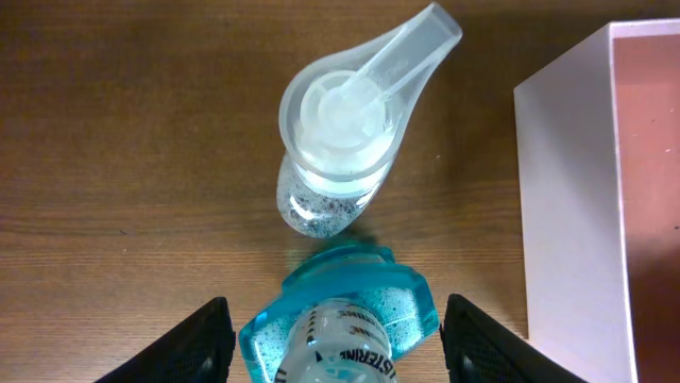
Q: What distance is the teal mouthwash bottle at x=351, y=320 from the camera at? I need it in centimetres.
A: Approximately 10.3 centimetres
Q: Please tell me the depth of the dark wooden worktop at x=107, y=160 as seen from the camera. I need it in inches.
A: Approximately 10.4 inches
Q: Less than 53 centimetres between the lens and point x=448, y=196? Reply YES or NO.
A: YES
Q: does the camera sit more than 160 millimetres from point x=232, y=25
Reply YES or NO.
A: YES
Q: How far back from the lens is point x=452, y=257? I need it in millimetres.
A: Approximately 254 millimetres
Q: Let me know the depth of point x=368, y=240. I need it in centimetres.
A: Approximately 25.6 centimetres
